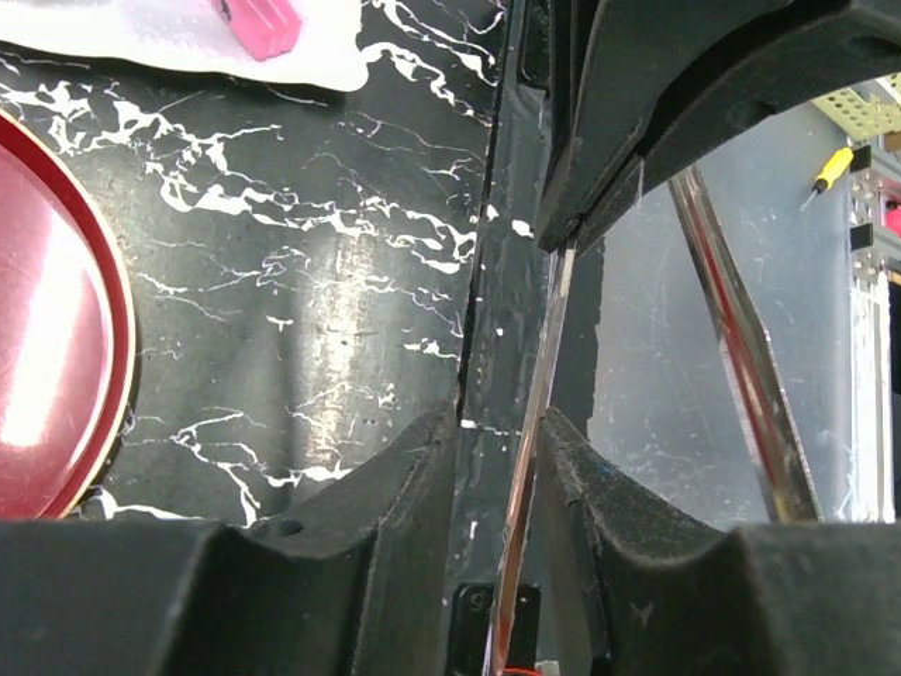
jaw tip to the red tray at [27, 331] distance (inches) = 12.2
